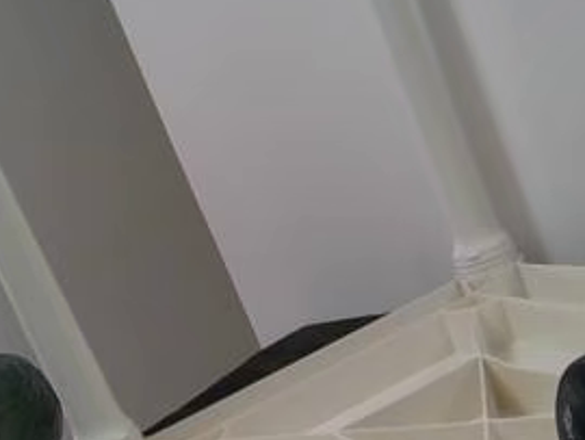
Q: Is the point at (x=529, y=213) farther from the camera than the point at (x=254, y=94)? Write 1 for yes and 0 for no.
A: 0
Q: Could you work out the distance between the point at (x=14, y=265) and the point at (x=33, y=334)? Round it. Answer in a sentence.
A: The distance is about 5 cm.
Q: how far the point at (x=497, y=180) from the point at (x=529, y=213)
Round it. Tell me briefly.
A: Best guess: 4 cm.
Q: Checking: how far is the point at (x=33, y=334) from my camera right now? Round it. Answer in a sentence.
A: The point at (x=33, y=334) sits about 60 cm away.
Q: What's the distance to the point at (x=133, y=27) from the camera position? Round it. Tell me briefly.
A: Maybe 91 cm.
Q: Depth estimate for the point at (x=14, y=265), please. Round it. Answer in a sentence.
A: The depth is 61 cm.
Q: Could you estimate how far the point at (x=226, y=233) is from the camera? Round it. Tell me briefly.
A: Estimated at 93 cm.
Q: Depth reading at the point at (x=497, y=180)? Round it. Answer in a sentence.
A: That's 71 cm.
